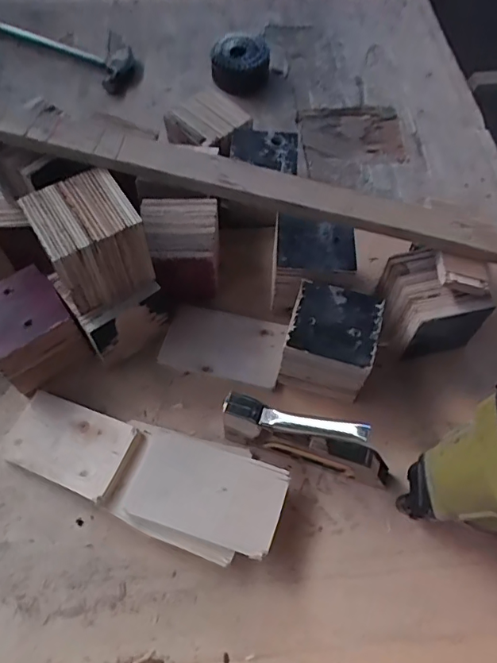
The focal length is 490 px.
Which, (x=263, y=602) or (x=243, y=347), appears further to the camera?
(x=243, y=347)

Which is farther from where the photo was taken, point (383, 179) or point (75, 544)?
point (383, 179)

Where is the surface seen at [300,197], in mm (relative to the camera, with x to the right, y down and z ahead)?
(53, -136, 500)

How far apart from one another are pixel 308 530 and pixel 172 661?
0.168 metres

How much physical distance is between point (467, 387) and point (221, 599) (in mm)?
353

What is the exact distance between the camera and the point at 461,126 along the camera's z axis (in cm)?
82.4

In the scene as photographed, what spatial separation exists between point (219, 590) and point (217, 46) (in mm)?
809

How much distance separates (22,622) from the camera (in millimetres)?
455

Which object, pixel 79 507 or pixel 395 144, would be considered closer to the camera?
pixel 79 507

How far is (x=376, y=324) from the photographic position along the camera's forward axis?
0.510 meters

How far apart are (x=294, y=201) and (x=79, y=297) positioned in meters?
0.236

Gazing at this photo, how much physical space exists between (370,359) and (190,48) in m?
0.702

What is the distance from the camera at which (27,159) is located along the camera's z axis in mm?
497

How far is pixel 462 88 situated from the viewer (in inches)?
34.81

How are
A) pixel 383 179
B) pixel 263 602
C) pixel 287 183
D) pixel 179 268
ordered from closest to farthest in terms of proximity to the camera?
1. pixel 263 602
2. pixel 287 183
3. pixel 179 268
4. pixel 383 179

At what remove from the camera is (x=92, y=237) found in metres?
0.446

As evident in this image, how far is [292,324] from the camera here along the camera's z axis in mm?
510

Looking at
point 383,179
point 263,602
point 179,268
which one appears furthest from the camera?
point 383,179

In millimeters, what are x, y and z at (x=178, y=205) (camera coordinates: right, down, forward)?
(-83, -148, 581)

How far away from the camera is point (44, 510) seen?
0.500m

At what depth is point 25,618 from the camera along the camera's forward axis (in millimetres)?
457

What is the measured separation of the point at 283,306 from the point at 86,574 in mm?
354

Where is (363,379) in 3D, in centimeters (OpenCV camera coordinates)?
(11.6, 4.8, 49.8)
